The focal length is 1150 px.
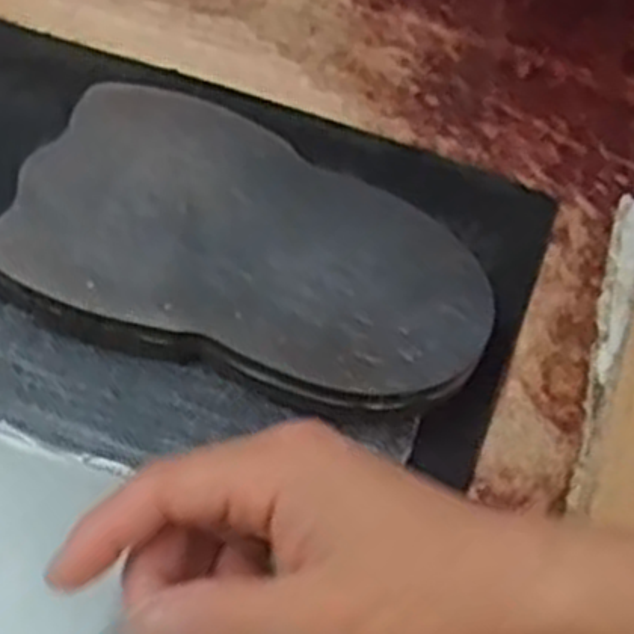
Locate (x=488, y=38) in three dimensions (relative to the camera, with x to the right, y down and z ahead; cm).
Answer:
(8.1, -13.2, 56.3)

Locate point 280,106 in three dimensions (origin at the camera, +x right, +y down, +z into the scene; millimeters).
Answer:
(-17, -94, 521)

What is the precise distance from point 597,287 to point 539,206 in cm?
4.5

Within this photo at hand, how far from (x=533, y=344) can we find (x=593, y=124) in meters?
0.126

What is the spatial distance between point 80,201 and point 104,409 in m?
0.085

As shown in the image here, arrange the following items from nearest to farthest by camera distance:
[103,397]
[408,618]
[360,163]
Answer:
[408,618]
[103,397]
[360,163]

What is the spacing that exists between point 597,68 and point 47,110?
0.257 m

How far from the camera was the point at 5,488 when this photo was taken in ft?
1.156

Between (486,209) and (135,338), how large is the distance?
0.164m

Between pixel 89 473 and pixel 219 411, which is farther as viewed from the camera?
pixel 219 411

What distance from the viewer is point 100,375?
42.9cm

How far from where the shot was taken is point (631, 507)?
41.7 centimetres

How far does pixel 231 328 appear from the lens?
1.376 feet

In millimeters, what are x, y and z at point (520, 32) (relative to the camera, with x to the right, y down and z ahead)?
(97, -137, 572)

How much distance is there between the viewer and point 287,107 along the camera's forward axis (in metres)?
0.521

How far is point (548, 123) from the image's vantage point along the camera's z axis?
538 mm

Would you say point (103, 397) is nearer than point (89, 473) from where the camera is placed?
No

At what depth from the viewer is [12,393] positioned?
422 millimetres

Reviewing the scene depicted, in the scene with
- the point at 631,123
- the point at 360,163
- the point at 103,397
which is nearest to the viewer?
the point at 103,397

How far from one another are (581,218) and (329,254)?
0.129m

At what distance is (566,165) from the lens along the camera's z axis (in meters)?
0.525

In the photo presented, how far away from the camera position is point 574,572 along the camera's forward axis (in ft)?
0.993

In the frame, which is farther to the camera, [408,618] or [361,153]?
[361,153]
